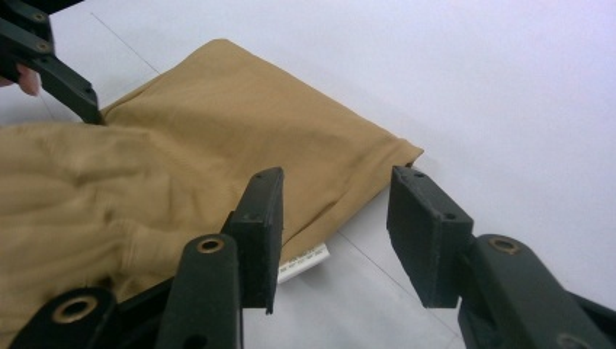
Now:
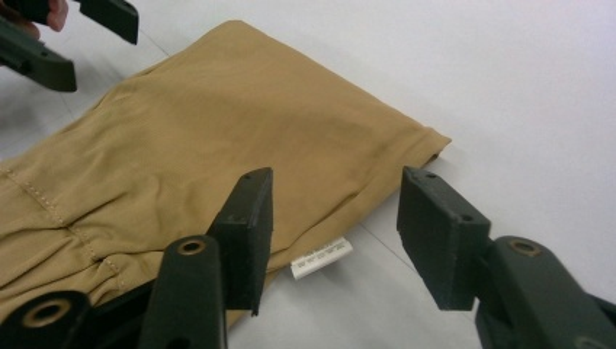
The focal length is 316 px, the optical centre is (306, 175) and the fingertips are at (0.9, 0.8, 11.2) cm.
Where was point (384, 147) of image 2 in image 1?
[361, 157]
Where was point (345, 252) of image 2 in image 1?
[323, 257]
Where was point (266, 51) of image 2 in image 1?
[250, 69]
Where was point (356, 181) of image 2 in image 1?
[335, 190]
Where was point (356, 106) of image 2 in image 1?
[335, 120]
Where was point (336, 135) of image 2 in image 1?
[317, 148]
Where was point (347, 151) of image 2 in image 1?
[327, 162]
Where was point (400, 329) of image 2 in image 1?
[375, 330]
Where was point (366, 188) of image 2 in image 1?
[344, 197]
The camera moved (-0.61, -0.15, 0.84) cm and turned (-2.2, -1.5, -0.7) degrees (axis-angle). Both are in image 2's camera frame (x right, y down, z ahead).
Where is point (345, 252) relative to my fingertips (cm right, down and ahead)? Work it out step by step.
Same point in image 1: (323, 257)
Lens distortion: small
Without the rotation = (323, 257) rotated by (2.2, 1.5, 0.7) degrees = (330, 245)
Parallax in x = 330 - 345 = -15 px
Pixels from centre = 330 - 306 = 24 px
Depth = (focal length * move right - pixels from centre * move ahead) / parallax = (316 * (-0.61) - 24 * 0.84) / (-15) = (-192.76 - 20.16) / (-15) = -212.92 / (-15) = 14.2 cm
Right of the camera = (x - centre x) * depth / focal length = (345 - 306) * 14.2 / 316 = 1.8 cm
Down from the camera = (y - centre y) * depth / focal length = (252 - 175) * 14.2 / 316 = 3.5 cm
From the fingertips = (right, down, depth) - fingertips = (1.8, 3.5, 14.2) - (0.9, 0.8, 11.2) = (0.9, 2.7, 3.0) cm
Between the fingers? no
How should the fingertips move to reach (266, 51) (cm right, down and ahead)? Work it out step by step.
Same point in image 1: (250, 69)
Lens distortion: small
Without the rotation = (250, 69) rotated by (2.2, 1.5, 0.7) degrees = (259, 55)
Parallax in x = 259 - 266 = -7 px, too small to triangulate
Depth by eye: about 22.6 cm
Right of the camera = (x - centre x) * depth / focal length = (266 - 306) * 22.6 / 316 = -2.9 cm
Down from the camera = (y - centre y) * depth / focal length = (51 - 175) * 22.6 / 316 = -8.9 cm
From the fingertips = (right, down, depth) - fingertips = (-2.9, -8.9, 22.6) - (0.9, 0.8, 11.2) = (-3.8, -9.7, 11.4) cm
Between the fingers? no
